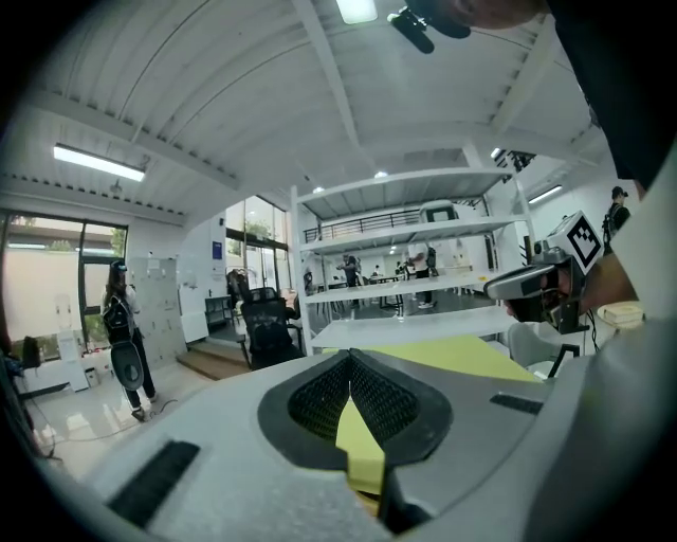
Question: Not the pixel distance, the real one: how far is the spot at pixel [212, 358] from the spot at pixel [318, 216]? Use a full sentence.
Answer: A string stretched from the spot at pixel [212, 358] to the spot at pixel [318, 216] would measure 2.61 m.

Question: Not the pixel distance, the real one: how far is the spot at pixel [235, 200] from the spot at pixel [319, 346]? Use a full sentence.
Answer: A string stretched from the spot at pixel [235, 200] to the spot at pixel [319, 346] would measure 2.61 m.

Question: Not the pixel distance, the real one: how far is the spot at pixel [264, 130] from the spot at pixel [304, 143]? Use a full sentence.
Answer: A string stretched from the spot at pixel [264, 130] to the spot at pixel [304, 143] would measure 0.50 m.

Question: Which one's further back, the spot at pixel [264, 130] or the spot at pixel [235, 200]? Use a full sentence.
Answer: In this photo, of the spot at pixel [264, 130] and the spot at pixel [235, 200], the more distant one is the spot at pixel [235, 200].

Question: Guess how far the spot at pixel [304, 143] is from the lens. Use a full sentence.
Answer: The spot at pixel [304, 143] has a depth from the camera of 1.66 m.

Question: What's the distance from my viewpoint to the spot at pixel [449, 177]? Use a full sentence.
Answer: The scene depth at the spot at pixel [449, 177] is 1.04 m.

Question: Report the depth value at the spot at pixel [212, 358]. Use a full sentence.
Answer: The scene depth at the spot at pixel [212, 358] is 1.87 m.

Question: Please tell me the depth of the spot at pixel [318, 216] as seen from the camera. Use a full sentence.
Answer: From where the picture was taken, the spot at pixel [318, 216] is about 1.69 m away.

